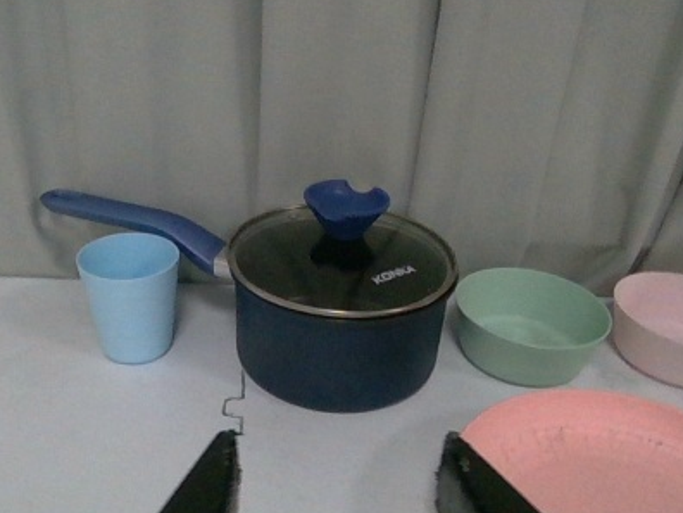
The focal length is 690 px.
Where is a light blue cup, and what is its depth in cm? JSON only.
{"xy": [130, 329], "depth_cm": 52.1}
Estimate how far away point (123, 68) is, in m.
0.517
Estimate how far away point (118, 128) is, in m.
0.546
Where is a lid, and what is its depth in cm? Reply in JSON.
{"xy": [397, 268], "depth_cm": 48.3}
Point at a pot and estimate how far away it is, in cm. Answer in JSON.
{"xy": [306, 337], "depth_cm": 46.4}
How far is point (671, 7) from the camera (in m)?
0.495
